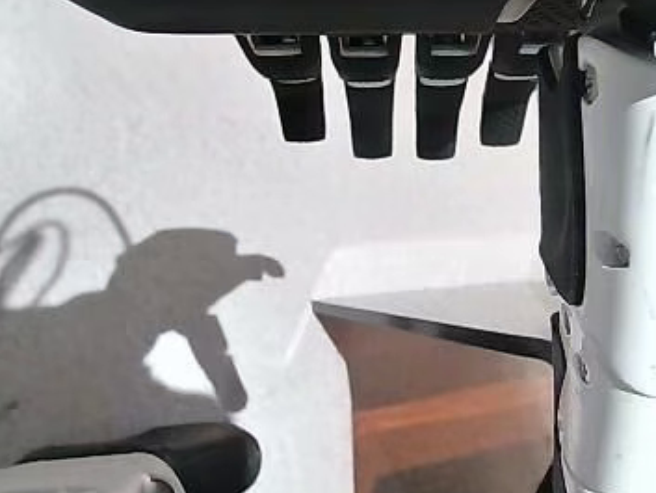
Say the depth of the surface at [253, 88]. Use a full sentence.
From the look of it, the surface at [253, 88] is 61.4 cm from the camera.
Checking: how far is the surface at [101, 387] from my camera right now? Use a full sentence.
The estimated depth of the surface at [101, 387] from the camera is 51.7 cm.
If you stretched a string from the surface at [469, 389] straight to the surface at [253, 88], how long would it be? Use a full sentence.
Between the surface at [469, 389] and the surface at [253, 88], the distance is 37.5 cm.
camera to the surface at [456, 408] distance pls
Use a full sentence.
From the look of it, the surface at [456, 408] is 60.1 cm from the camera.
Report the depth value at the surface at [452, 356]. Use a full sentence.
The estimated depth of the surface at [452, 356] from the camera is 61.3 cm.
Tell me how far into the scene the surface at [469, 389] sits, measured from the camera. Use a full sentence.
The distance between the lens and the surface at [469, 389] is 61.0 cm.
